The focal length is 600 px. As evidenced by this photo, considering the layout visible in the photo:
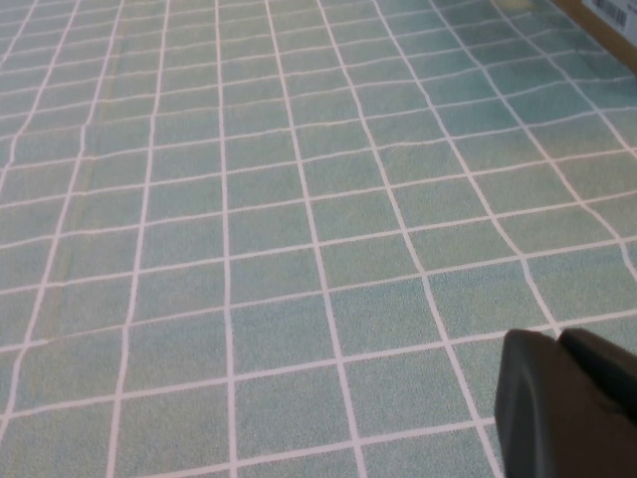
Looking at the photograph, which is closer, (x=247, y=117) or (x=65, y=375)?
(x=65, y=375)

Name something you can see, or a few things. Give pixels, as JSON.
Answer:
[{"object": "printed label", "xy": [610, 12]}]

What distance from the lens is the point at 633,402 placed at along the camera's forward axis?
85 millimetres

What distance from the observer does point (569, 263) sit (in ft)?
0.931

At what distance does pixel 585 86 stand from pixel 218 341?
28.8 centimetres

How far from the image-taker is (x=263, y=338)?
271 millimetres

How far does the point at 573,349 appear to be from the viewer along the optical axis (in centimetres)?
10.0

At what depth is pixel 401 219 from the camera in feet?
1.051

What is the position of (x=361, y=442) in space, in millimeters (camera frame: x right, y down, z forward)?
(16, 77, 229)

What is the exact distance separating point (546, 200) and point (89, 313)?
0.776 feet

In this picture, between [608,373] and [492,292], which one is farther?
[492,292]

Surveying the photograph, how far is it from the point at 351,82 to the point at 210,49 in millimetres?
132

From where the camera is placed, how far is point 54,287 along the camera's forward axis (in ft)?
1.013

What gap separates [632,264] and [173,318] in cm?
21.3

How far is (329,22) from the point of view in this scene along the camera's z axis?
513 mm

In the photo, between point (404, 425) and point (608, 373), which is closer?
point (608, 373)

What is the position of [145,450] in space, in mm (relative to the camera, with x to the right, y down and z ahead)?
(-68, 83, 237)

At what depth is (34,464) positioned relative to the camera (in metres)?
0.237
